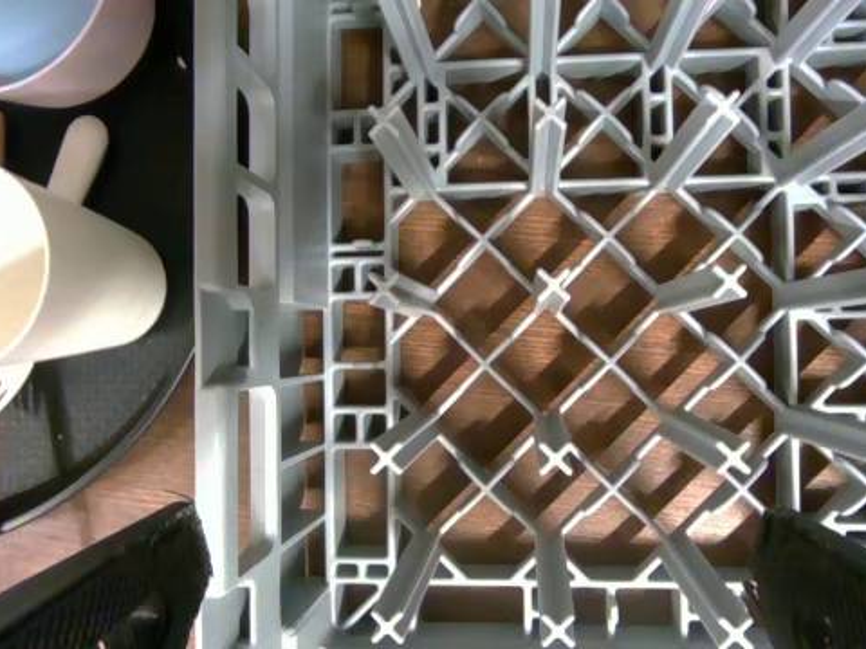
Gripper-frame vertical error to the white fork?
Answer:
Up 37mm.
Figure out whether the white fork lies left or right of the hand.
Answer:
Left.
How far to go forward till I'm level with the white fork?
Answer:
223mm.
